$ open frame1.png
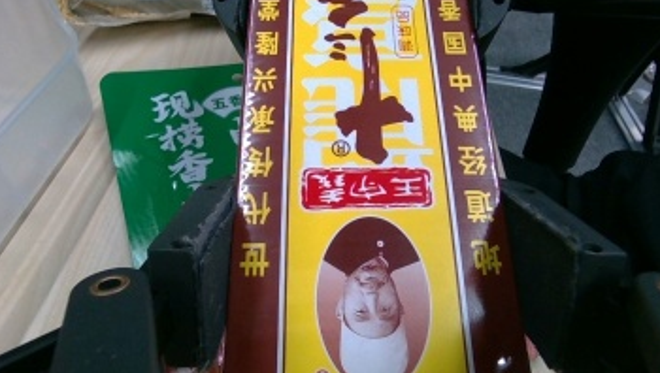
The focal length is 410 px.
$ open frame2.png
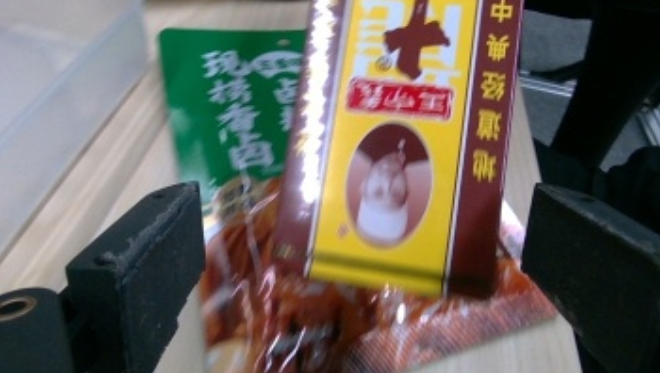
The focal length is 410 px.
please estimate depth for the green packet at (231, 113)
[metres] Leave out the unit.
0.229

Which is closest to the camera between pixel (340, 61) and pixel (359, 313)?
pixel (340, 61)

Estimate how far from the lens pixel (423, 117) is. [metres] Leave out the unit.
0.119

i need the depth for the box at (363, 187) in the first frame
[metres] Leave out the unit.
0.081

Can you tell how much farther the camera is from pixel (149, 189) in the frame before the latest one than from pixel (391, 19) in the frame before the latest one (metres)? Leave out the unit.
0.110

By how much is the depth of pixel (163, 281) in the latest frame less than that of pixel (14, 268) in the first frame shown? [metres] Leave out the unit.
0.114

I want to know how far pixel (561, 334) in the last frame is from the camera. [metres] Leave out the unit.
0.188

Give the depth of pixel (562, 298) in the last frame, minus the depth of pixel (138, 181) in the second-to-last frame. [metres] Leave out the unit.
-0.120

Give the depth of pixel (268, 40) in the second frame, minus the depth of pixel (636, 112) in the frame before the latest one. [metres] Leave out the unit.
-1.019

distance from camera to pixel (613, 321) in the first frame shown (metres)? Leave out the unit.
0.065

